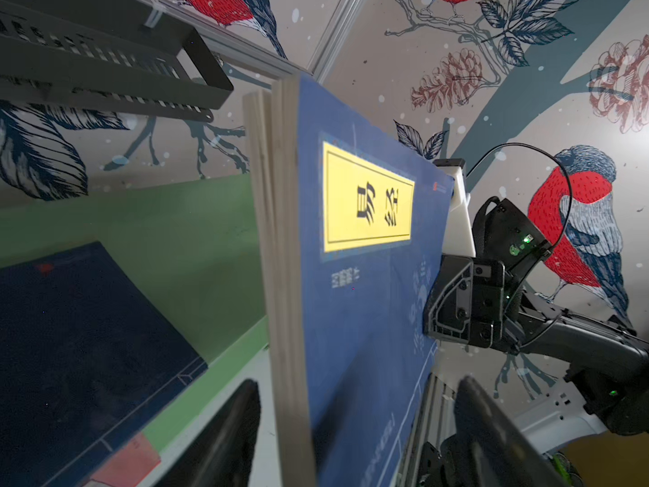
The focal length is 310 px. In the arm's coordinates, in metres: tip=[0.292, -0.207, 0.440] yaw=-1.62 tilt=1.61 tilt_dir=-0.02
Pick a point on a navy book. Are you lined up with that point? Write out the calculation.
Navy book: pixel (58, 361)
Spot straight below the gripper: (351, 396)
Offset right in the picture ≈ -0.113 m
Offset up in the picture ≈ 0.068 m
Picture right, in the arm's axes = (cos(yaw), sin(yaw)) = (cos(-1.62), sin(-1.62)) = (-0.049, -0.999)
Picture up, in the arm's axes = (-sin(yaw), cos(yaw)) = (0.999, -0.049)
Move = offset right × picture right + offset up × picture up = -0.113 × (-0.049, -0.999) + 0.068 × (0.999, -0.049) = (0.073, 0.110) m
New position = tip + move = (0.292, -0.207) + (0.073, 0.110) = (0.365, -0.097) m
Distance to move = √(0.073² + 0.110²) = 0.132 m
Lined up (within 0.02 m)? 0.132 ≥ 0.02, so no
